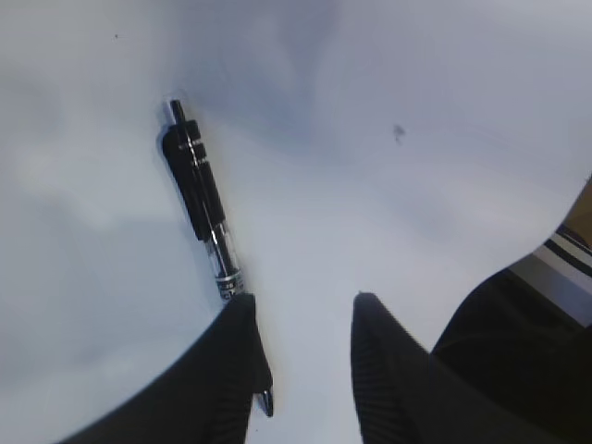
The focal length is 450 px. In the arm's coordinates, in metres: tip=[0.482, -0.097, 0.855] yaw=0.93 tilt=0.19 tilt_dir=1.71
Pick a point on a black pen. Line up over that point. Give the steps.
Black pen: at (203, 200)
Going straight down, the gripper lands at: (277, 232)
Gap right in the image ≈ -0.031 m
Gap up in the image ≈ 0.018 m
Image right, in the arm's axes = (cos(yaw), sin(yaw)) = (cos(0.93), sin(0.93)) = (0.598, 0.802)
Image up, in the arm's axes = (-sin(yaw), cos(yaw)) = (-0.802, 0.598)
Move = gap right × image right + gap up × image up = -0.031 × (0.598, 0.802) + 0.018 × (-0.802, 0.598) = (-0.033, -0.014) m
Goal = tip + move = (0.482, -0.097) + (-0.033, -0.014) = (0.449, -0.111) m
Distance to move = √((-0.033)² + (-0.014)²) = 0.036 m
Lined up already (within 0.02 m)? 0.036 ≥ 0.02, so no
